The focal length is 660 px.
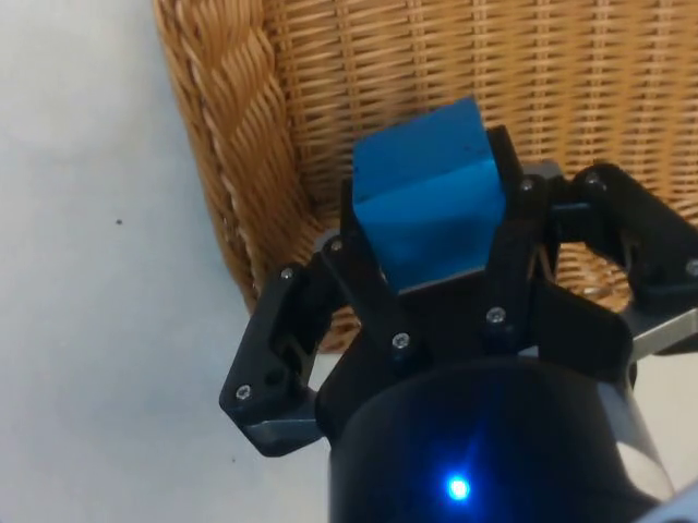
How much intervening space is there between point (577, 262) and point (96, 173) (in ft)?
0.766

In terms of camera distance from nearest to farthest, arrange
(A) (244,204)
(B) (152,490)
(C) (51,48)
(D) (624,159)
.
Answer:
(A) (244,204)
(C) (51,48)
(D) (624,159)
(B) (152,490)

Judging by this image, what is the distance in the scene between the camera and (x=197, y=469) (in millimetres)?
443

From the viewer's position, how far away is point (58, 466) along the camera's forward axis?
437 millimetres

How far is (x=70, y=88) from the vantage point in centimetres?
29.9

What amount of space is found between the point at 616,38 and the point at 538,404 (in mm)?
223

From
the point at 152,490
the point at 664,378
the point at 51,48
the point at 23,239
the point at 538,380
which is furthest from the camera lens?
the point at 152,490

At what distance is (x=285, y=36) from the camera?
0.275 metres

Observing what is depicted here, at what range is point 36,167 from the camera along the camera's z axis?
319mm

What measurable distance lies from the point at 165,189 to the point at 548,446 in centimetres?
26.2

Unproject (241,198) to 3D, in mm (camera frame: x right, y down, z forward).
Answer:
(-44, -30, 265)

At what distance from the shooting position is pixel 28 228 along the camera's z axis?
13.28 inches

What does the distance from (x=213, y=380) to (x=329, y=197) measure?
0.492 ft

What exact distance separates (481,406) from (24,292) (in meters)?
0.315

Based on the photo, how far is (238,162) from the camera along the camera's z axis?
0.861 feet

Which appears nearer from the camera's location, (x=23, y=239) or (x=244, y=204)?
(x=244, y=204)

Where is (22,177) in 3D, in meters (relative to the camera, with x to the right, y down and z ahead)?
(-0.158, -0.046, 0.322)

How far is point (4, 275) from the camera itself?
13.89 inches

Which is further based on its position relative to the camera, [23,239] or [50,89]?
[23,239]

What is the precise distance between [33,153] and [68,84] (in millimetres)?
40

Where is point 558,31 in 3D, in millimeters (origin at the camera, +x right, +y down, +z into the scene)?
(87, -101, 279)

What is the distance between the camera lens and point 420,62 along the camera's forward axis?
282 mm

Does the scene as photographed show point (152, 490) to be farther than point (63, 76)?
Yes
